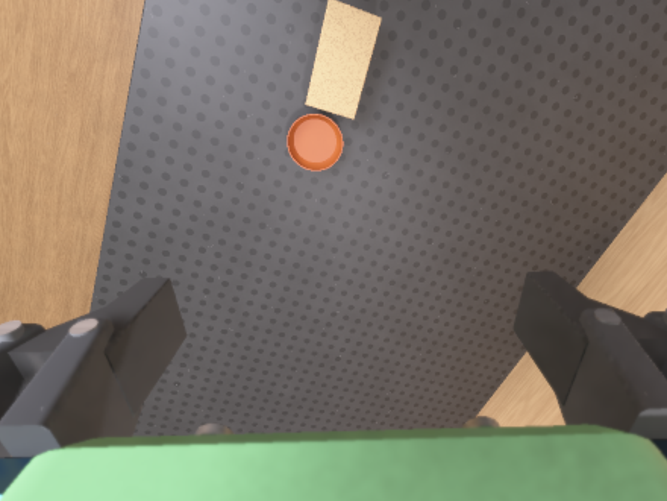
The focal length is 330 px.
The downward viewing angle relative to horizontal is 63 deg.
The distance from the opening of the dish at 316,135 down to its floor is 15 mm.
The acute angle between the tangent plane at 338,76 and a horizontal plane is 0 deg.
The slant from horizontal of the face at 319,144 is 0 deg.
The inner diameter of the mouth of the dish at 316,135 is 63 mm.
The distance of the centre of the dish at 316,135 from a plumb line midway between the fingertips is 13 mm.
